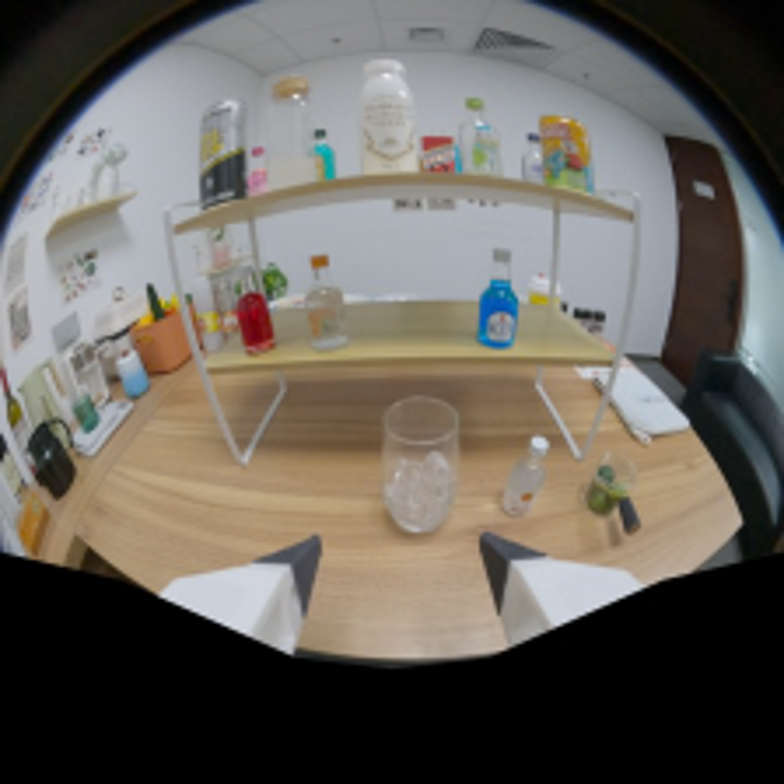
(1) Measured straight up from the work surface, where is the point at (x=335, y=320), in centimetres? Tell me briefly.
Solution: Relative to the work surface, the height of the point at (x=335, y=320) is 19.2 cm.
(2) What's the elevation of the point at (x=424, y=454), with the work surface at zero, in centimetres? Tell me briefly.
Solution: The point at (x=424, y=454) is 12.4 cm above the work surface.
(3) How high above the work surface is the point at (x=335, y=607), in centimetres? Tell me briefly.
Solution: The point at (x=335, y=607) is 0.0 cm above the work surface.
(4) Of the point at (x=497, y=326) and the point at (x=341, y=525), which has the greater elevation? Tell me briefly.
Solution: The one that's higher is the point at (x=497, y=326).
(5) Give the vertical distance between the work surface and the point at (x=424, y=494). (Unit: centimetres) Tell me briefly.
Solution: The point at (x=424, y=494) is 7.8 cm above the work surface.
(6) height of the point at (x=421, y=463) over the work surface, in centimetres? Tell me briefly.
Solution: Measured up from the work surface, the point at (x=421, y=463) is at 11.4 cm.
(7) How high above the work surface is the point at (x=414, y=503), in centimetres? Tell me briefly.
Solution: The point at (x=414, y=503) is 6.5 cm above the work surface.
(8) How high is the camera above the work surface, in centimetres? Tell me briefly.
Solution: The lens's height over the work surface is 28.8 cm.
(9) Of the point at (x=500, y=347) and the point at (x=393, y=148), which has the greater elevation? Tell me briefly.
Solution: Of the point at (x=500, y=347) and the point at (x=393, y=148), the point at (x=393, y=148) is higher.
